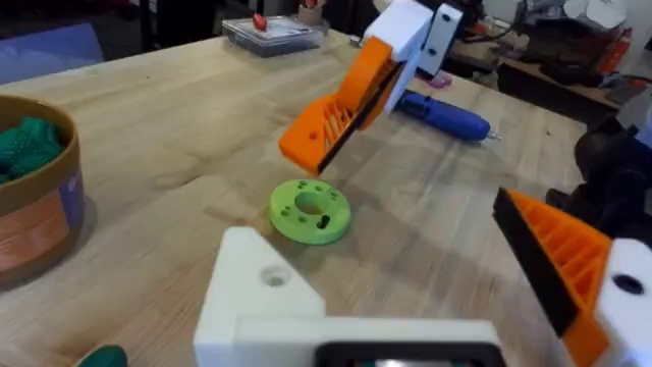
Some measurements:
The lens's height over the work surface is 27 cm.
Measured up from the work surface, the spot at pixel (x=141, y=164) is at 0 cm.
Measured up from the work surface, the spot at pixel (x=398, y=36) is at 21 cm.
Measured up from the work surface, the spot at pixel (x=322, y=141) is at 13 cm.
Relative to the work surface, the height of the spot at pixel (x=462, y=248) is 0 cm.
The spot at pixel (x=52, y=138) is 9 cm above the work surface.
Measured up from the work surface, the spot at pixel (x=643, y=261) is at 22 cm.
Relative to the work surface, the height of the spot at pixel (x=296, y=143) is 12 cm.
